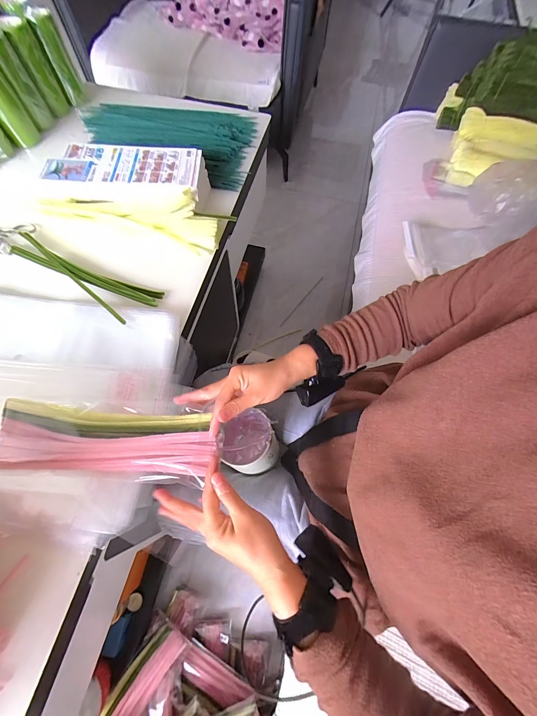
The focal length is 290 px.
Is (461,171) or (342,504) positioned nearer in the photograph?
(342,504)

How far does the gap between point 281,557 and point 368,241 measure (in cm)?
84.1

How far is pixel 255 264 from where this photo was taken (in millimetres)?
1156

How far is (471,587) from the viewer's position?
175 mm

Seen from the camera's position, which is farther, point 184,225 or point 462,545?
point 184,225

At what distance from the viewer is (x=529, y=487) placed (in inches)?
7.02

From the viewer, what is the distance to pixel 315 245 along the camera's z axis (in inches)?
53.00

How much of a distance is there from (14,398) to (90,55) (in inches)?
60.58

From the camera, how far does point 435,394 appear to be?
25.0 centimetres

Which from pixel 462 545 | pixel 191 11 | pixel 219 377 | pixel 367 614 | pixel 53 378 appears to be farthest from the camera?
pixel 191 11

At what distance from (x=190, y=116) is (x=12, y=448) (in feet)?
2.647

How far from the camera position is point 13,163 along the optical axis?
0.645 metres

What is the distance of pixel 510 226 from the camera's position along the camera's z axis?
2.565 ft

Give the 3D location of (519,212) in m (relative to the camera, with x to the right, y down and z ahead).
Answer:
(0.613, -0.357, 0.697)

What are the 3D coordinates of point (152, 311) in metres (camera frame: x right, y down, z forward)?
(-0.188, -0.076, 0.464)

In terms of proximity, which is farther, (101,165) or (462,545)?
(101,165)

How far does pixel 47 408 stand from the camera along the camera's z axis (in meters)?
0.381

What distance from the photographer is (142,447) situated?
13.35 inches

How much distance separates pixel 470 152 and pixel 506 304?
96.1 centimetres

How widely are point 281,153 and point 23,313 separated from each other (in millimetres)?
1395

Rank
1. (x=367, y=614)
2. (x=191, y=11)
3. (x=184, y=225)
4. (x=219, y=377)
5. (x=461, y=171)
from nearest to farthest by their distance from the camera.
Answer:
(x=367, y=614) → (x=184, y=225) → (x=219, y=377) → (x=461, y=171) → (x=191, y=11)

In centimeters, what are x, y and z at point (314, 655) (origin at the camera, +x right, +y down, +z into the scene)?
(4.0, 25.8, 24.8)

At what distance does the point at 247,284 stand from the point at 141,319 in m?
0.722
